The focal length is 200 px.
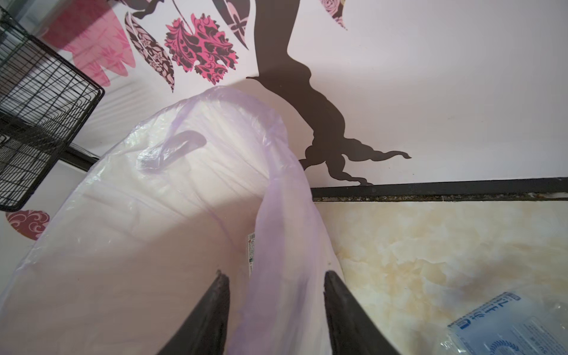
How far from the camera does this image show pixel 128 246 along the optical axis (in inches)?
8.99

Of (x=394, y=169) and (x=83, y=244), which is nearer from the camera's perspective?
(x=83, y=244)

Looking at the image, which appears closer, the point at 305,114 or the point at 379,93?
the point at 379,93

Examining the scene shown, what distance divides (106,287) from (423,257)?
40.8cm

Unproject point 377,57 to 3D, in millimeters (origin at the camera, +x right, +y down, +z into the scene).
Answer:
(101, -122, 217)

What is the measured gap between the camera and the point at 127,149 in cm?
21.4

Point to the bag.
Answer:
(277, 215)

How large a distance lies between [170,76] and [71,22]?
10.8 cm

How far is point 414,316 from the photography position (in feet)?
0.947

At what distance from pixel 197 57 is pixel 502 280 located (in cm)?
46.6

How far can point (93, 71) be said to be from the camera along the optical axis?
10.68 inches

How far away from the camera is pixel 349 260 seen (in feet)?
1.144

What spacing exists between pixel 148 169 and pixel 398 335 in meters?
0.379

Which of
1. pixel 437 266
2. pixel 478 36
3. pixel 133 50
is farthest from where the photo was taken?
pixel 437 266

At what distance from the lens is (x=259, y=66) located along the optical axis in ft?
0.793

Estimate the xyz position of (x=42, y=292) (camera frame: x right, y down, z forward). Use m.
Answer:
(-0.218, 0.098, 0.176)

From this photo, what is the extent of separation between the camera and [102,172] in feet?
0.693

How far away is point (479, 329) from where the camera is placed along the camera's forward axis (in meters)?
0.223

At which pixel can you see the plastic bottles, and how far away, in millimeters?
(508, 323), 217 millimeters

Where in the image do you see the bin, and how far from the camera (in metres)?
(153, 230), 0.247 metres
